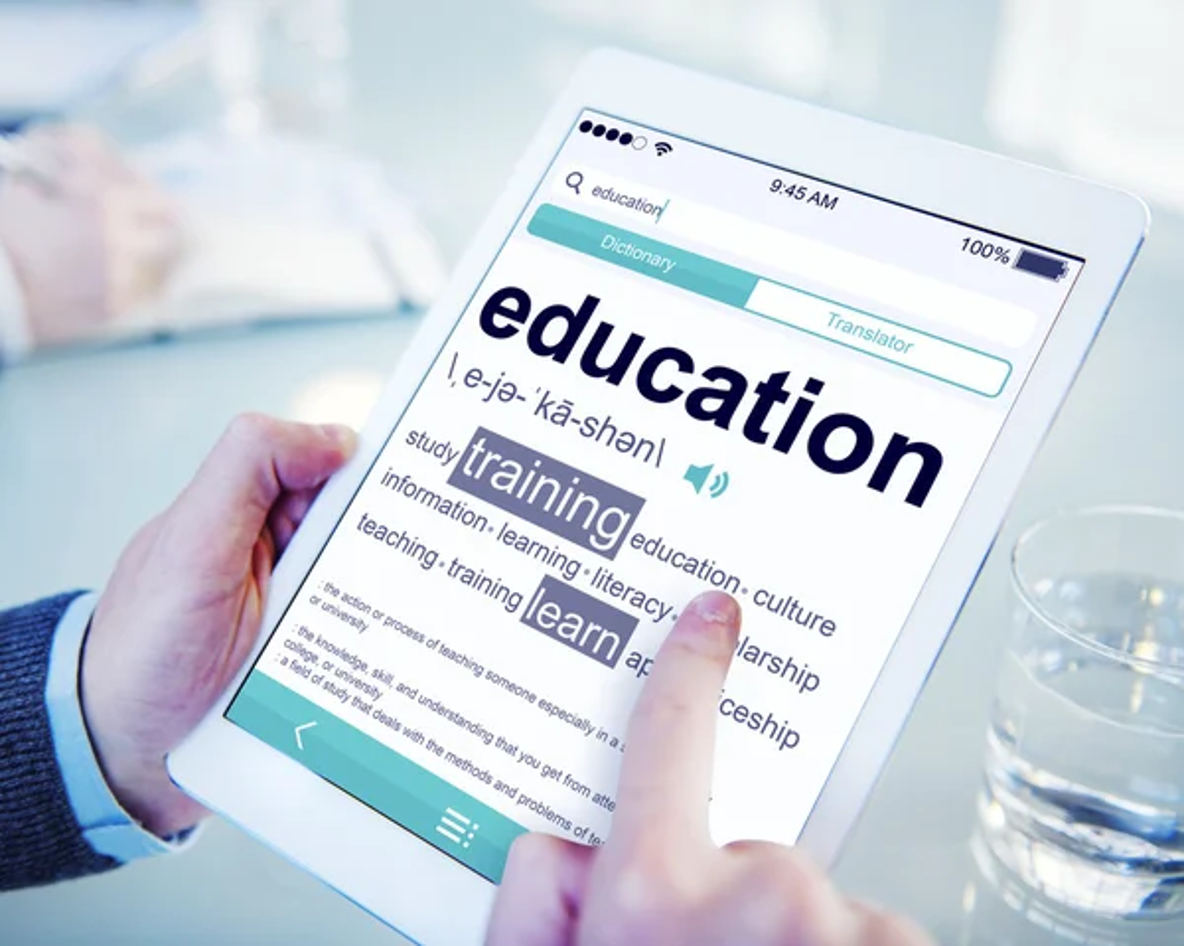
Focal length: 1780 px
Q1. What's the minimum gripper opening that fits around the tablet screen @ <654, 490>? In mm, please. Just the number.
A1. 156

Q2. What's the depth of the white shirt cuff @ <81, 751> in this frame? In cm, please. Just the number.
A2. 54.1

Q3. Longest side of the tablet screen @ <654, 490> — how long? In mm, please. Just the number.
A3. 229

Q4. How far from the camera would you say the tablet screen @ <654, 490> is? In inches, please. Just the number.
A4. 19.4

